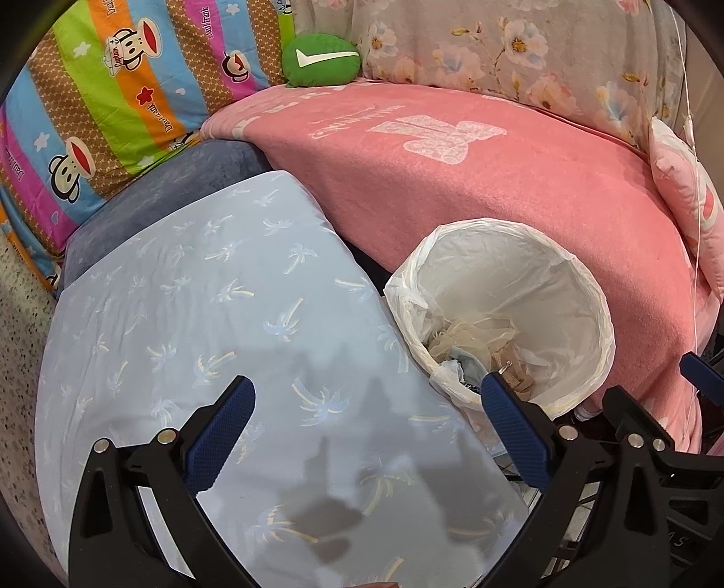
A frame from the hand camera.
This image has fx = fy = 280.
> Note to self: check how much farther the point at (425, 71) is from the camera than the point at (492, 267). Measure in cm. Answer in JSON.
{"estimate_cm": 43.8}
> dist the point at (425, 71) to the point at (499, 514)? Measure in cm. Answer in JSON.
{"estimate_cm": 124.3}
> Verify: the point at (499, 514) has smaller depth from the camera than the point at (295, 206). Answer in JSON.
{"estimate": true}
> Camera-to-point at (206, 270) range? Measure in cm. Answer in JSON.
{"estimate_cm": 33.2}
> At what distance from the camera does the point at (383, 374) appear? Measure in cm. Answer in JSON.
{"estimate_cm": 23.1}
